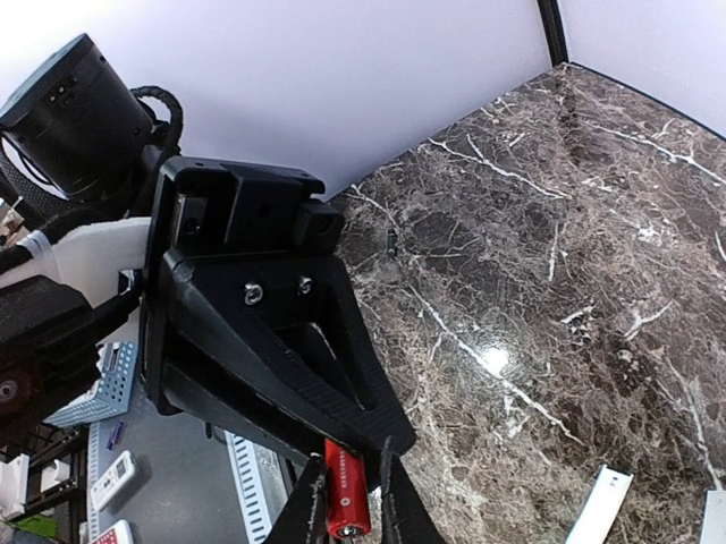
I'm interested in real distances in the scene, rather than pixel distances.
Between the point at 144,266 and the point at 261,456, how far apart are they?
1.259 feet

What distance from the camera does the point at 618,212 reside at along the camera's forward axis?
0.40 m

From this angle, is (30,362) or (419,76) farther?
(419,76)

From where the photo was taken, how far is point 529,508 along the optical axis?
0.917 feet

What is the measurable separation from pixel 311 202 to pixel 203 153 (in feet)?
1.75

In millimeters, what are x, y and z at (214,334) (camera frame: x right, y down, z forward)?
(-38, 17, 102)

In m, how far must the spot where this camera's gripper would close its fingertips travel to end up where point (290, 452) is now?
0.02

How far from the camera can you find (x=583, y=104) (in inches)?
20.98

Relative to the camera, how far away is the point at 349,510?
0.247 feet

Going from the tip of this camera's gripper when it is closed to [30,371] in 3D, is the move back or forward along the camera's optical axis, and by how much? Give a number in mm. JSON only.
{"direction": "back", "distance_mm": 17}

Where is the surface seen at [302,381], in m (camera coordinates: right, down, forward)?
(-0.013, 0.029, 0.100)

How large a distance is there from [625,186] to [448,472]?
0.41 m

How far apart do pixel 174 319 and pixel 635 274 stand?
440 millimetres

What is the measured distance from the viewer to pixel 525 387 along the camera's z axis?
34.9cm

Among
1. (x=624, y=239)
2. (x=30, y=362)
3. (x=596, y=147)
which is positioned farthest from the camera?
(x=596, y=147)

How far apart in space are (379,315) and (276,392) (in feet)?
1.28

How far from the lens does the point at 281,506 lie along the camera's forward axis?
381 millimetres

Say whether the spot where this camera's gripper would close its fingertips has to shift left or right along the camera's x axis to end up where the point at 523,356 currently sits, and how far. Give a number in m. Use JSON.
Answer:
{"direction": "right", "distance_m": 0.176}

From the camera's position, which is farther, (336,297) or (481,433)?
(481,433)

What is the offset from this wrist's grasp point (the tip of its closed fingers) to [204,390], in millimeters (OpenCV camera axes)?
(-48, -14, 21)

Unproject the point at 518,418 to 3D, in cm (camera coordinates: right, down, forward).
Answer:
(16.1, 14.1, 33.5)

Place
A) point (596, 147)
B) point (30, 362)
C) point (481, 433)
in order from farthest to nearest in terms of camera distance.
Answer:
1. point (596, 147)
2. point (481, 433)
3. point (30, 362)

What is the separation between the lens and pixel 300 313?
0.13 metres

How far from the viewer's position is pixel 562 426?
1.015 feet

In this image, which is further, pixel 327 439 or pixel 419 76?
pixel 419 76

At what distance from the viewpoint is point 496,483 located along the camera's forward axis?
308 millimetres

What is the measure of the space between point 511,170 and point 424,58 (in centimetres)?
26.4
